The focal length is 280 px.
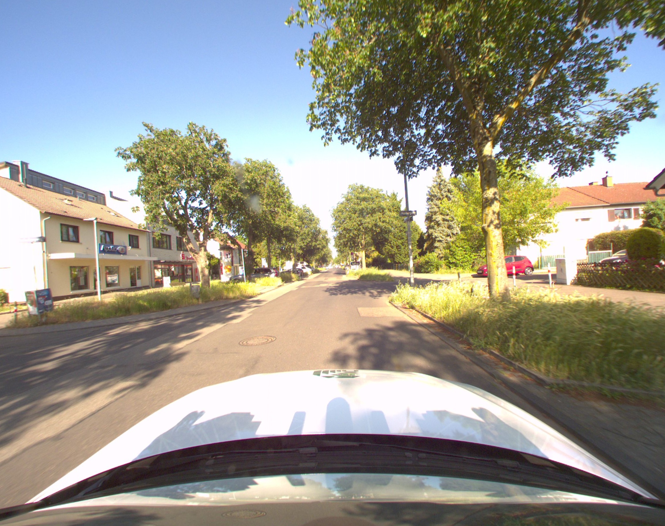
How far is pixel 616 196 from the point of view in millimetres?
28541

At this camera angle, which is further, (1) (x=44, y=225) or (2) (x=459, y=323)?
(1) (x=44, y=225)

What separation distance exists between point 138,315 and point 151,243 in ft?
78.5

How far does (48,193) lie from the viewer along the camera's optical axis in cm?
2324

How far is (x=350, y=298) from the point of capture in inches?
499

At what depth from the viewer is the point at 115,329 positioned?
8.67 m

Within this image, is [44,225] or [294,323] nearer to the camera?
[294,323]

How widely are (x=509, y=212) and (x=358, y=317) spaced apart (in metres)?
22.3

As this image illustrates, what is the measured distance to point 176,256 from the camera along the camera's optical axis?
36388 mm

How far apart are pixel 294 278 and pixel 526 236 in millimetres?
23269

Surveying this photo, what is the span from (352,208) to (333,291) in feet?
61.9

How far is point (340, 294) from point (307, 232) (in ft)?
110

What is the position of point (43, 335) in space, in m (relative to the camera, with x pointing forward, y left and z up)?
(8.56, 8.81, -2.17)

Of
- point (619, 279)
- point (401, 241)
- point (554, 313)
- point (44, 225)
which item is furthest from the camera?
point (401, 241)

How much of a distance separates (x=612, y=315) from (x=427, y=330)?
3066mm

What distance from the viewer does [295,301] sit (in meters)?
12.6

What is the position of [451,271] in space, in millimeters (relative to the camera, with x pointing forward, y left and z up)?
(24683, -10586, -713)

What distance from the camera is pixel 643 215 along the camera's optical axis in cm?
2520

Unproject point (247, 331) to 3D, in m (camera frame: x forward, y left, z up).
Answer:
(6.95, 2.09, -1.67)

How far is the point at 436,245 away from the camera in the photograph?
43296 mm

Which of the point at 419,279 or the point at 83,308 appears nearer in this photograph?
the point at 83,308

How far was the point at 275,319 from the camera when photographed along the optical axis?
8292 mm

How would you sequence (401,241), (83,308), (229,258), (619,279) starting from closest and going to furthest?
1. (619,279)
2. (83,308)
3. (229,258)
4. (401,241)
